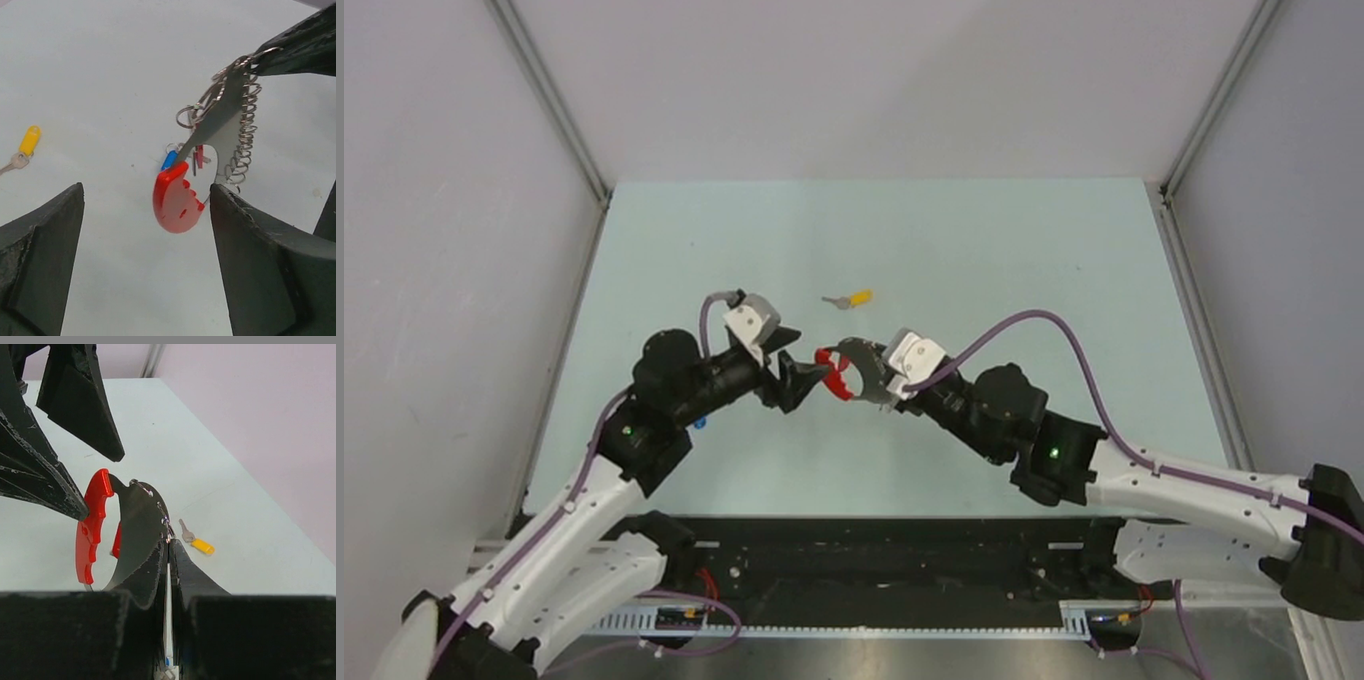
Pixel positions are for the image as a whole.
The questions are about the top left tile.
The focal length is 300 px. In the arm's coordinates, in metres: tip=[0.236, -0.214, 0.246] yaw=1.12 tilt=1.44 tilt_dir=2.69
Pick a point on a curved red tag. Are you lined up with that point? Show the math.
Curved red tag: at (175, 199)
Going straight down, the gripper lands at: (149, 277)
Offset right in the image ~ 0.016 m
Offset up in the image ~ 0.001 m
Image right, in the arm's axes = (cos(yaw), sin(yaw)) = (cos(1.12), sin(1.12)) = (0.436, 0.900)
Image up, in the arm's axes = (-sin(yaw), cos(yaw)) = (-0.900, 0.436)
Move = offset right * image right + offset up * image up = 0.016 * (0.436, 0.900) + 0.001 * (-0.900, 0.436) = (0.006, 0.015) m
New position = tip + move = (0.236, -0.214) + (0.006, 0.015) = (0.242, -0.199) m
Length of the move = sqrt(0.006**2 + 0.015**2) = 0.016 m
Lined up (within 0.02 m)? 0.016 < 0.02, so yes
